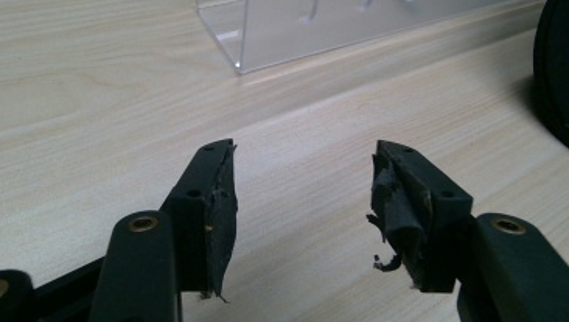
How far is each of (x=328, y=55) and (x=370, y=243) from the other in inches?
4.69

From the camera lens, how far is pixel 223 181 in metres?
0.087

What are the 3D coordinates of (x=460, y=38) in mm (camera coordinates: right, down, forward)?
(130, -91, 248)

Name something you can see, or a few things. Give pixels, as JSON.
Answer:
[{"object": "clear rack", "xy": [352, 3]}]

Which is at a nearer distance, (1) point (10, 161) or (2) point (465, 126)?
(1) point (10, 161)

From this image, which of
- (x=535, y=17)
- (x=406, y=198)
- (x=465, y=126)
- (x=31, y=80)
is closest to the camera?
(x=406, y=198)

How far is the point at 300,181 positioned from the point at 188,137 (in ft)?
0.189

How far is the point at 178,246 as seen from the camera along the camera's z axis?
2.93 inches

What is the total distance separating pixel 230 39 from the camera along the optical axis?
0.201 m

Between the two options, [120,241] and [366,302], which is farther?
[366,302]

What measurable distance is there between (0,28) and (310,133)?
17.8cm

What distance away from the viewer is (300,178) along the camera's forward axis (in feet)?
0.527

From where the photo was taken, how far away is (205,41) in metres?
0.199

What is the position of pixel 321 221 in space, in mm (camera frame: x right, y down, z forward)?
(16, 27, 151)

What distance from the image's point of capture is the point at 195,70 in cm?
18.5

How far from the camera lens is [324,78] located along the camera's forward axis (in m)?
0.199

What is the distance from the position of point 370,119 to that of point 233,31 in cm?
9.9

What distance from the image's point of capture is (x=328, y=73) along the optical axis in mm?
202
